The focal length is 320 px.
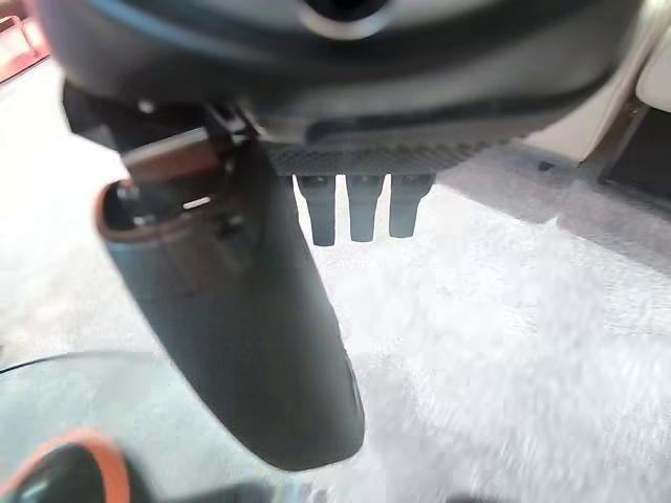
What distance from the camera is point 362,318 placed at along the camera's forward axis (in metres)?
0.604

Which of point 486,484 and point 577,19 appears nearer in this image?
point 577,19

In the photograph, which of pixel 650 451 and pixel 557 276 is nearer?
pixel 650 451

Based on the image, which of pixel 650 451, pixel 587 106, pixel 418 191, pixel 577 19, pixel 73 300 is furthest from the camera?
pixel 73 300

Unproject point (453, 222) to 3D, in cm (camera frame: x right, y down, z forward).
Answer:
(25.0, -8.4, 67.3)

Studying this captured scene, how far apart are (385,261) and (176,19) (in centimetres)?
63.2

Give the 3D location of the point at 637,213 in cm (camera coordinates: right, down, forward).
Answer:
(54.8, -8.9, 57.2)

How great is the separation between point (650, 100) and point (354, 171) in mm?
619

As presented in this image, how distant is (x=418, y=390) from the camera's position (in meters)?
0.507

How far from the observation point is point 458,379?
1.637ft

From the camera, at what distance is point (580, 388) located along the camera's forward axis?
0.450 metres

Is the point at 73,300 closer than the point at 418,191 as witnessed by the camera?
No

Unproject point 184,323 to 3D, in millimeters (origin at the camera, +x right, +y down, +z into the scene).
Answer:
(-30, 12, 62)

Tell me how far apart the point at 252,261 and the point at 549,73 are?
0.195 feet

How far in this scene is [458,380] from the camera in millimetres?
498

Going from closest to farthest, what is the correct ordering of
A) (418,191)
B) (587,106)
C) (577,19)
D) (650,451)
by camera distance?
(577,19), (418,191), (650,451), (587,106)

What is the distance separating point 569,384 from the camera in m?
0.456

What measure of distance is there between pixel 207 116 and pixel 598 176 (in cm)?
81.4

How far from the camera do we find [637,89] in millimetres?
453

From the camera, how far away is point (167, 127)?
2.22 inches

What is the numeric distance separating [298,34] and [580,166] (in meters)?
0.821

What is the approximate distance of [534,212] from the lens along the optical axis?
631 mm

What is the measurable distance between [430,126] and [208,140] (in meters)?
0.041
